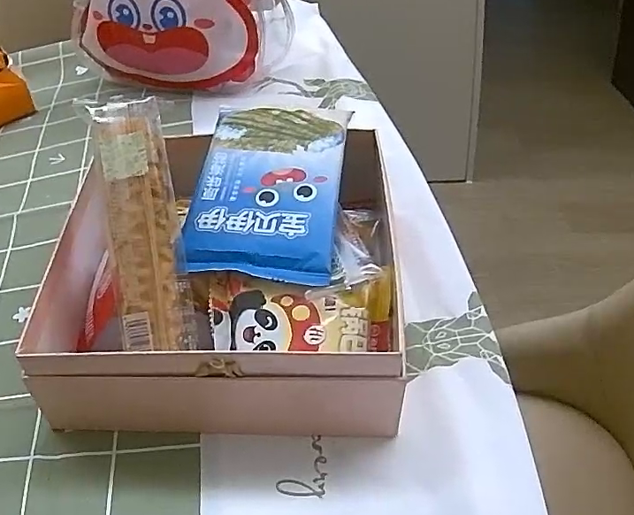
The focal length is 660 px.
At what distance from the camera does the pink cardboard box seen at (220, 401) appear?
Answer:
roughly 32.7 cm
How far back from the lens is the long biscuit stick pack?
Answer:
roughly 34.8 cm
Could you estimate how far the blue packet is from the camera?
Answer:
roughly 38.7 cm
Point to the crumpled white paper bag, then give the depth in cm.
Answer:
There isn't a crumpled white paper bag in this view.
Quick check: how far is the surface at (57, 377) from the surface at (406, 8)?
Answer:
roughly 133.7 cm
